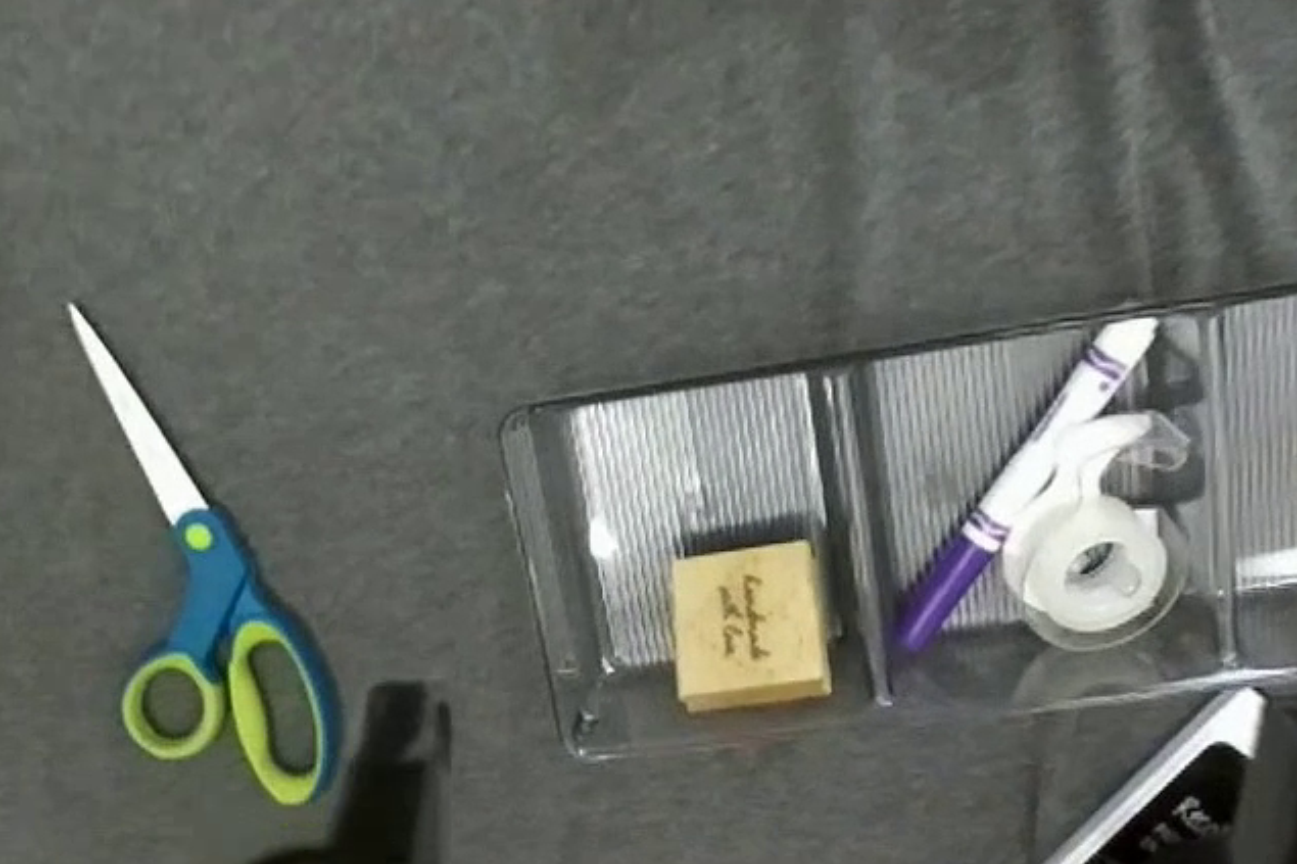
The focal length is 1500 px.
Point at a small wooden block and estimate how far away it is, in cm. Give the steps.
Location: (750, 621)
Edges: (737, 550), (756, 706)
Apparent span = √((756 - 737)² + (706 - 550)²) = 157 px
Physical span ≈ 5.6 cm
Distance = focal length · physical span / apparent span = 1500 · 5.6 / 157 = 53.5 cm
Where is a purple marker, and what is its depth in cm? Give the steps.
Location: (1114, 356)
Edges: (895, 649), (1141, 317)
Apparent span = √((1141 - 895)² + (649 - 317)²) = 413 px
Physical span ≈ 14.1 cm
Distance = focal length · physical span / apparent span = 1500 · 14.1 / 413 = 51.2 cm
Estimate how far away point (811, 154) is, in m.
0.501
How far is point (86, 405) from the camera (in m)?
0.561
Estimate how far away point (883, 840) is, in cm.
58.3
